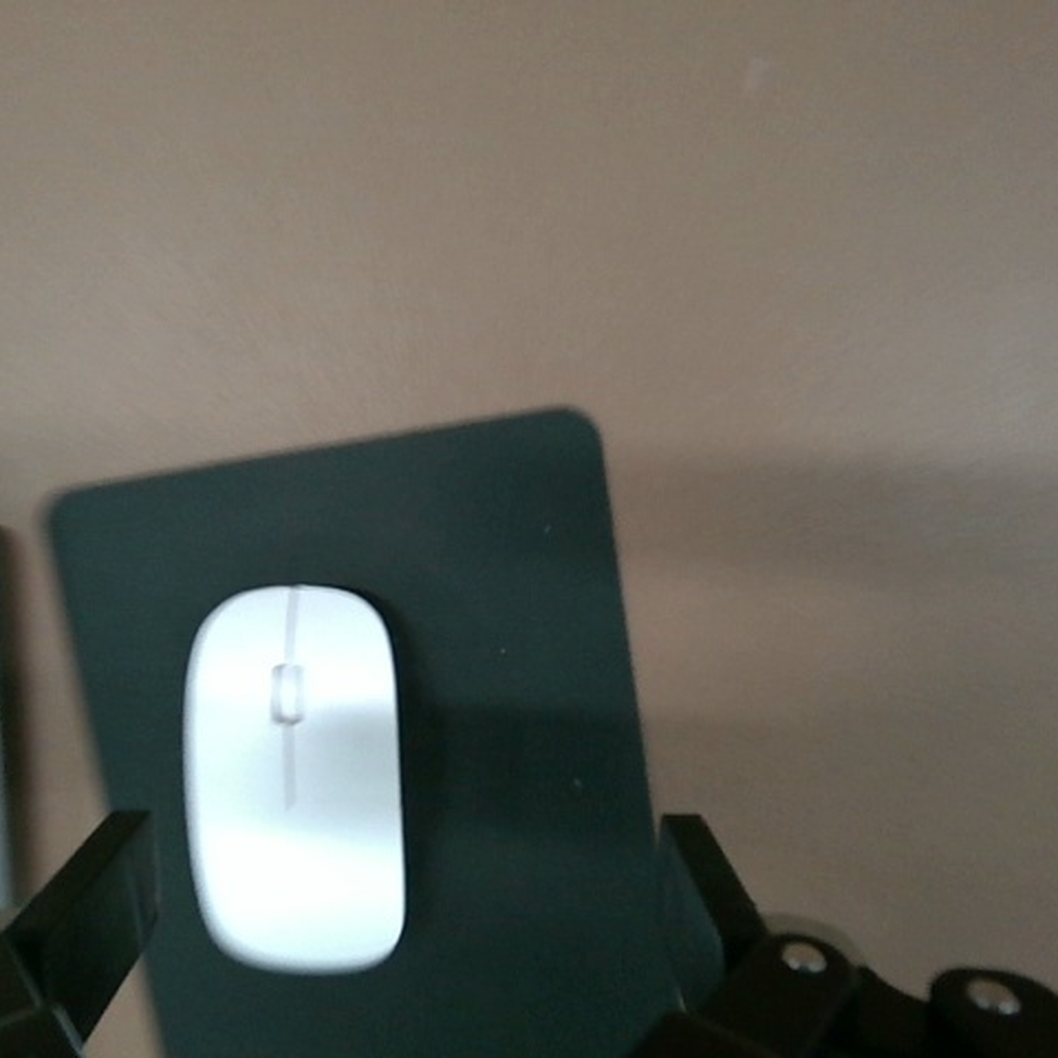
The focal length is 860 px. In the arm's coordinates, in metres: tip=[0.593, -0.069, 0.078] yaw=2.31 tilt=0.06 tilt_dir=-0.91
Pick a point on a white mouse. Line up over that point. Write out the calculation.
White mouse: at (289, 688)
Spot straight below the gripper: (444, 728)
Gap right in the image ≈ -0.038 m
Gap up in the image ≈ 0.017 m
Image right, in the arm's axes = (cos(yaw), sin(yaw)) = (cos(2.31), sin(2.31)) = (-0.674, 0.739)
Image up, in the arm's axes = (-sin(yaw), cos(yaw)) = (-0.739, -0.674)
Move = gap right × image right + gap up × image up = -0.038 × (-0.674, 0.739) + 0.017 × (-0.739, -0.674) = (0.013, -0.040) m
Goal = tip + move = (0.593, -0.069) + (0.013, -0.040) = (0.606, -0.109) m
Distance to move = √(0.013² + (-0.040)²) = 0.042 m
Lined up before the move (within 0.02 m)? 0.042 ≥ 0.02, so no
